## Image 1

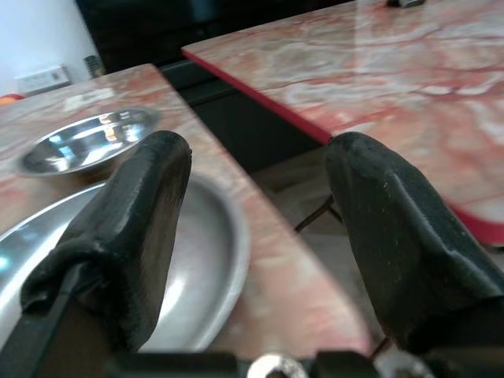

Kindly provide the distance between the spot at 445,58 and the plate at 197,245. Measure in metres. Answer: 0.410 metres
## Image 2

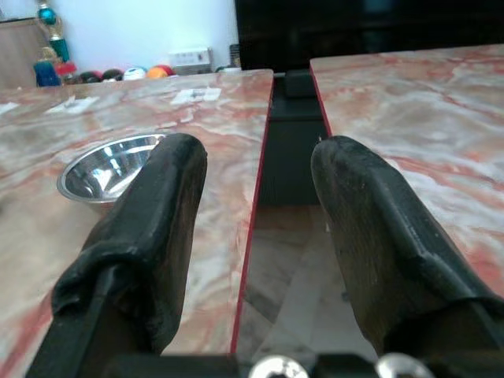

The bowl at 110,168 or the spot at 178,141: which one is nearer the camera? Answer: the spot at 178,141
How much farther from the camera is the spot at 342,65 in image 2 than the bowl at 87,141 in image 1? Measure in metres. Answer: 0.375 metres
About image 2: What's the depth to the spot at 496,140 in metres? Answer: 0.362 metres
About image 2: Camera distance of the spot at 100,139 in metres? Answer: 0.519 metres
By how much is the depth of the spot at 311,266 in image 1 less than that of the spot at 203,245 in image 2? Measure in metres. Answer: 0.086 metres
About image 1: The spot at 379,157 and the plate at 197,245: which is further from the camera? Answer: the plate at 197,245
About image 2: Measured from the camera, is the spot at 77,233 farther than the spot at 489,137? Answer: no
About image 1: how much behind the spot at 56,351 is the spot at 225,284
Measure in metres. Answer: 0.119 metres
